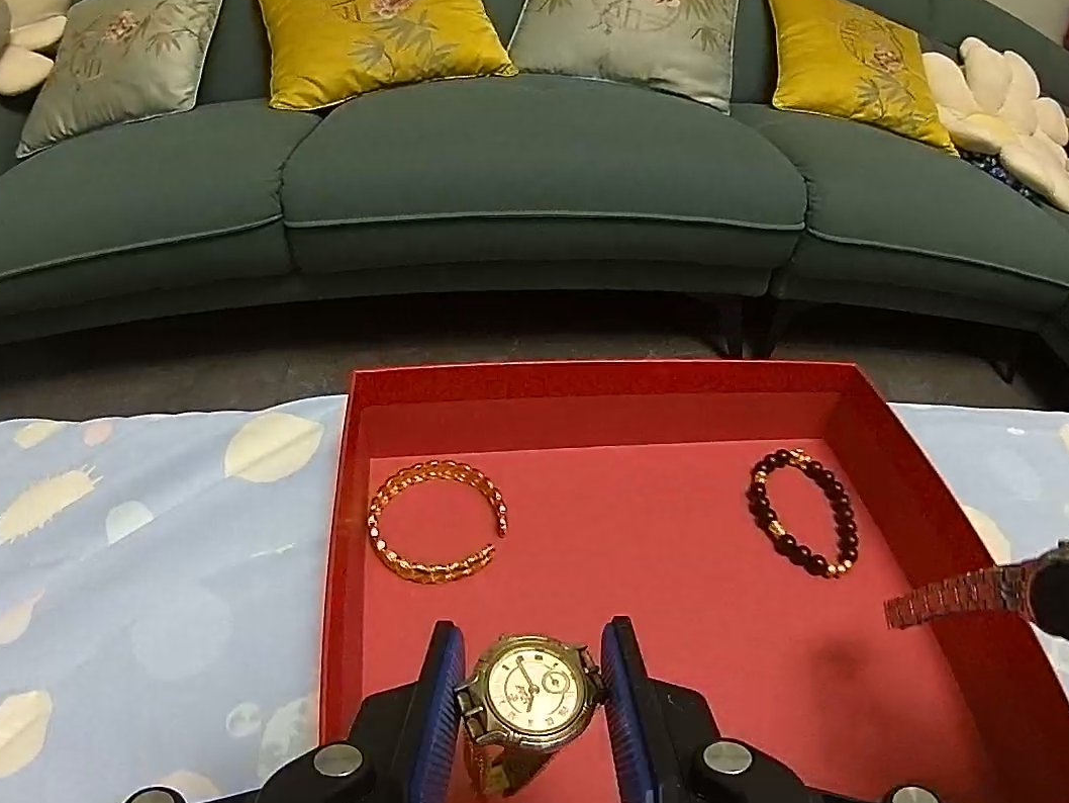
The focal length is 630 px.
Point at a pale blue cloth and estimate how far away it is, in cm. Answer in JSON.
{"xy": [121, 630], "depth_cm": 20.3}
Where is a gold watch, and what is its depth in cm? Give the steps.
Position in the image: (531, 694)
Edge pixels: (477, 662), (559, 749)
Span in pixels = √((559 − 477)² + (749 − 662)²) = 120 px
True span ≈ 2.1 cm
Depth = focal length × true span / span in pixels = 630 × 2.1 / 120 = 11.0 cm
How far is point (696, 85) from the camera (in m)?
0.931
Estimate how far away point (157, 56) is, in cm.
75.0
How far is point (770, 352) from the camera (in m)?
1.035
